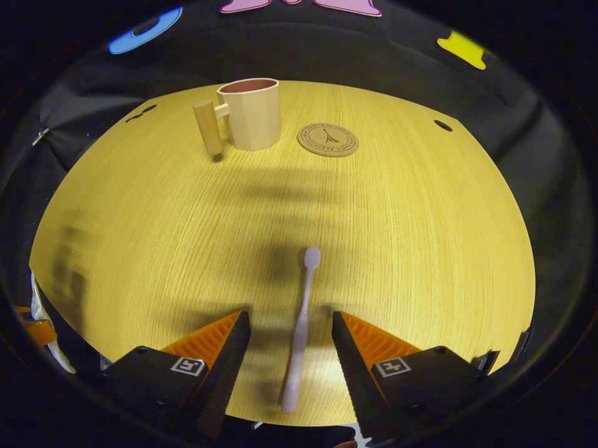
Measured point to point, the cup at (250, 113) and the surface at (376, 298) are 253 millimetres apart.
Measured point to point, the coaster at (327, 139) and the toothbrush at (300, 330) are 266 millimetres apart.
Measured point to point, the surface at (239, 258) and the surface at (168, 193) are 142 millimetres apart.
Measured point to point, the surface at (379, 255) and the surface at (377, 212) are 55 millimetres apart.
Measured point to point, the surface at (357, 329) and the surface at (289, 225) are 122 millimetres apart.
The cup at (250, 113) appears at a camera distance of 193 millimetres.
When the coaster at (327, 139) and the toothbrush at (300, 330) are compared by camera distance, the farther is the coaster.
